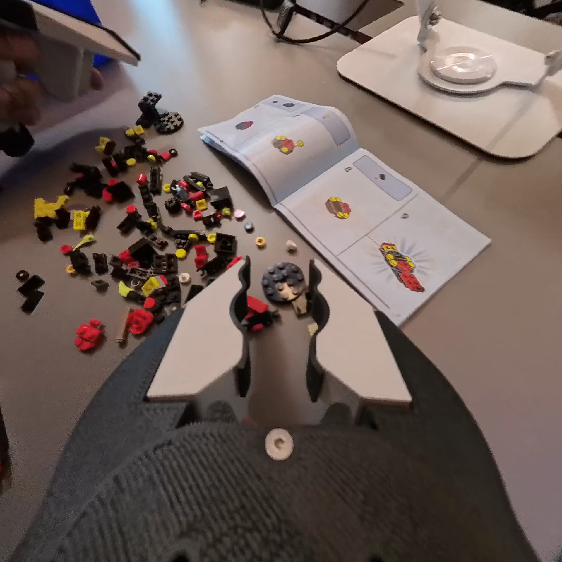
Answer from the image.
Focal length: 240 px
Is the dark round plate near (282, 281) more distant from the camera than 15 inches? Reply YES or NO.
NO.
Depth of the open instruction booklet near (334, 188) from the viewer?
8.0 inches.
How far into the scene is the spot at (117, 55), counting from the camera?
8.0 inches.
